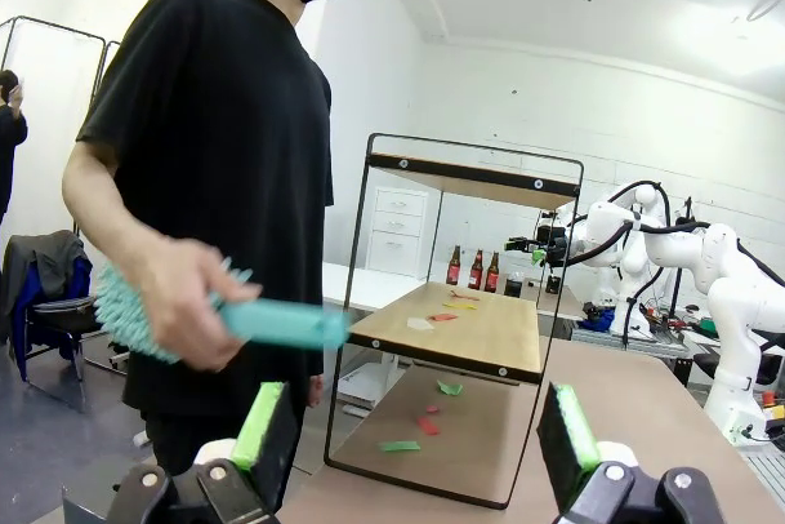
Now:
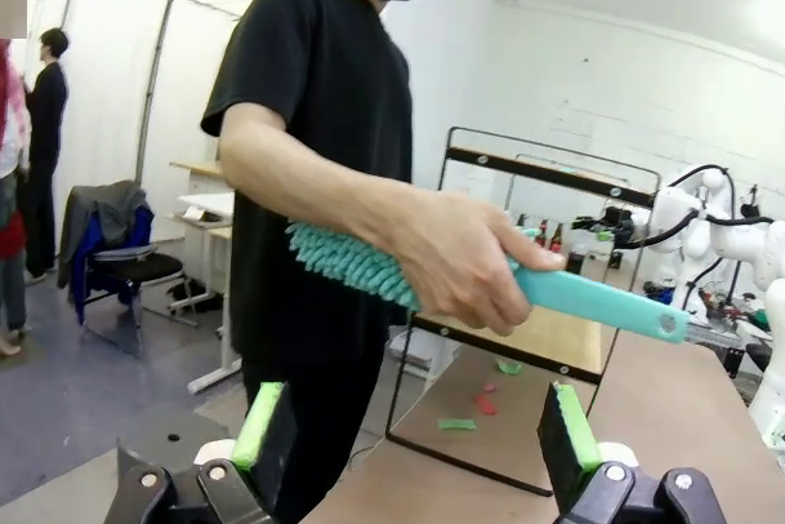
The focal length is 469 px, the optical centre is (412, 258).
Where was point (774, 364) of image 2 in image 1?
[724, 362]
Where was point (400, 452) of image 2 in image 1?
[343, 477]
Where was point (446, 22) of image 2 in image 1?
[374, 62]
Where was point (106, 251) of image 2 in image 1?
[46, 302]
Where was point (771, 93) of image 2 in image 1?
[700, 109]
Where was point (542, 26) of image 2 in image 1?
[469, 61]
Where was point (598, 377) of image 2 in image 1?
[539, 376]
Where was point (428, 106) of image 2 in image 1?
[359, 146]
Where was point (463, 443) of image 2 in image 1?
[408, 463]
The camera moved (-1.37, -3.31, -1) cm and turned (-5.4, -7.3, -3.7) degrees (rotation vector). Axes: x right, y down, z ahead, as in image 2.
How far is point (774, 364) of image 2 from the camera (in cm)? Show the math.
In image 1: (724, 362)
Lens distortion: too large to triangulate
Depth by eye ≈ 88.0 cm
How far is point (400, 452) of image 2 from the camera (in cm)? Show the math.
In image 1: (343, 477)
Lens distortion: too large to triangulate
Depth by eye ≈ 50.2 cm
